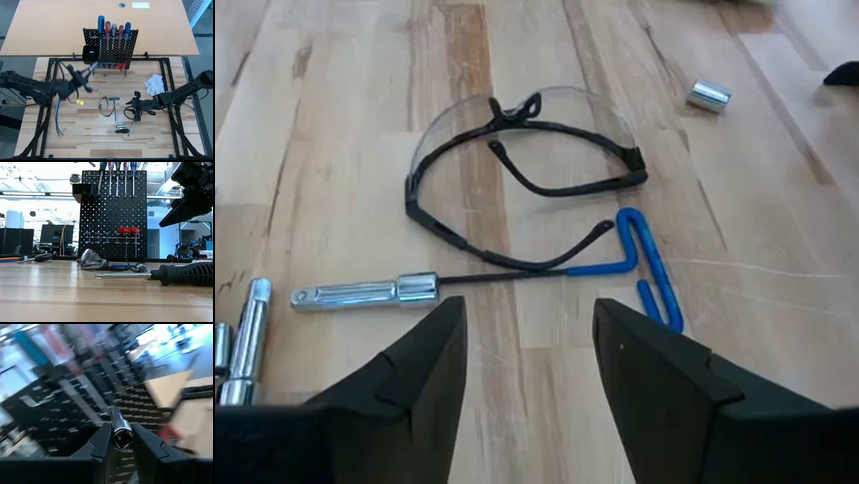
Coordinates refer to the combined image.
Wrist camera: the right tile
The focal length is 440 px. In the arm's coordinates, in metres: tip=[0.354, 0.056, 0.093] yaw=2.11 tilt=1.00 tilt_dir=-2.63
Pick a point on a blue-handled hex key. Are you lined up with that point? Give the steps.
Blue-handled hex key: at (656, 268)
Spot straight below the gripper: (504, 421)
Offset right in the image: about 0.083 m
Offset up in the image: about 0.078 m
Image right, in the arm's axes = (cos(yaw), sin(yaw)) = (cos(2.11), sin(2.11)) = (-0.513, 0.858)
Image up, in the arm's axes = (-sin(yaw), cos(yaw)) = (-0.858, -0.513)
Move = offset right * image right + offset up * image up = 0.083 * (-0.513, 0.858) + 0.078 * (-0.858, -0.513) = (-0.110, 0.031) m
Goal = tip + move = (0.354, 0.056) + (-0.110, 0.031) = (0.244, 0.087) m
Distance to move = sqrt((-0.110)^2 + 0.031^2) = 0.114 m
Lined up (within 0.02 m)? 0.114 >= 0.02, so no
